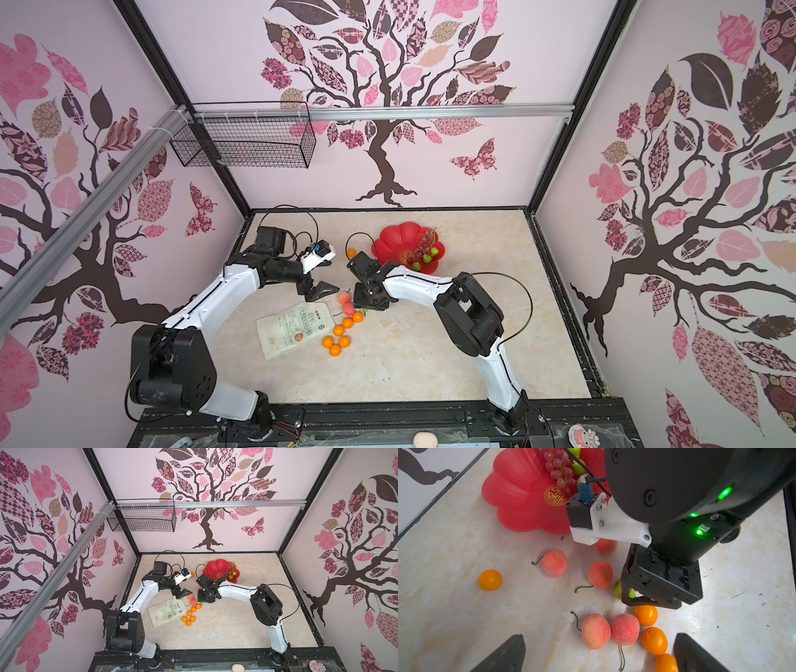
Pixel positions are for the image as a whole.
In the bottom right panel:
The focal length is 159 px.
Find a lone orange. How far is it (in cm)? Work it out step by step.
Position in the image: (490, 580)
Endpoints: (490, 570), (490, 590)
Span in pixels = 590 − 570 = 20 px
Physical span ≈ 3.1 cm
Depth = focal length × physical span ÷ span in pixels = 159 × 3.1 ÷ 20 = 24.6 cm
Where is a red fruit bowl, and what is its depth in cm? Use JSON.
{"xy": [520, 492], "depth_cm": 34.1}
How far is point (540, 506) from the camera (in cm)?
33.5
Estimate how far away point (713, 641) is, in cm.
23.7
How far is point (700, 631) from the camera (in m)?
0.243
